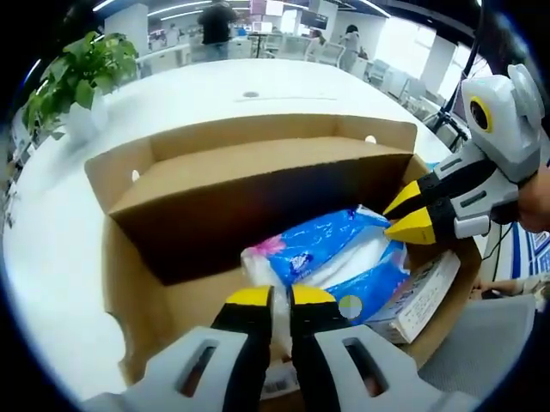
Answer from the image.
**Let me know the depth of the spot at (298, 231).**
about 14.9 cm

**What is the depth value of the spot at (328, 239)?**
about 14.0 cm

**Camera-to-spot at (142, 244) range?**
about 10.3 cm

**Let me know whether the spot at (333, 88) is farther from the camera than 100 cm.**
no

**Depth estimate for the spot at (394, 118), please.**
about 46.1 cm

